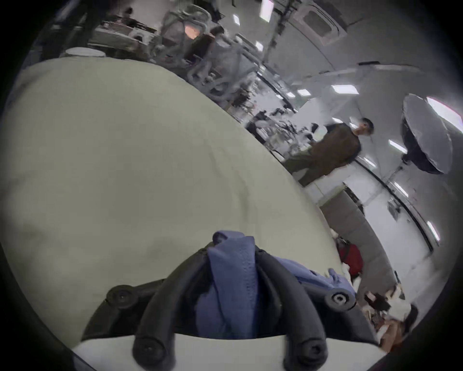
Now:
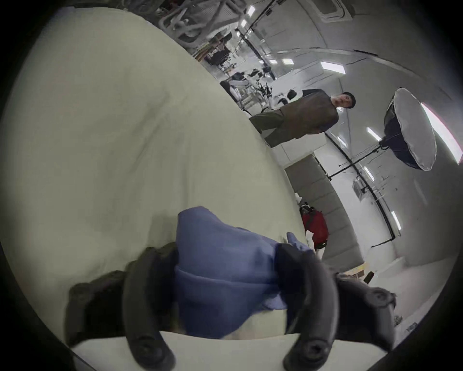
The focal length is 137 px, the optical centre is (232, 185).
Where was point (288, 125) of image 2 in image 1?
[318, 164]
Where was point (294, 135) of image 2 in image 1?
[324, 171]
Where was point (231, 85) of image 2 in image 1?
[257, 126]
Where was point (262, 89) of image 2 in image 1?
[287, 127]
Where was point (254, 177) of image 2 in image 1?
[299, 228]
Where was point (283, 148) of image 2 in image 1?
[316, 184]
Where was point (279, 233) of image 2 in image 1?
[323, 269]
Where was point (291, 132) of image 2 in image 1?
[321, 169]
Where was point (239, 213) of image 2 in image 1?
[295, 259]
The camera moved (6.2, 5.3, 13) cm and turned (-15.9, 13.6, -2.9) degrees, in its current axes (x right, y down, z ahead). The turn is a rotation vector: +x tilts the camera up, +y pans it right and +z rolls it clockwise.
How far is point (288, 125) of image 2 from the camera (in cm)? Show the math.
In image 1: (318, 164)
Lens distortion: too large to triangulate
Estimated depth ≈ 127.9 cm
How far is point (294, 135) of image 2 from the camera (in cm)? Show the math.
In image 1: (324, 171)
Lens distortion: too large to triangulate
Estimated depth ≈ 134.2 cm
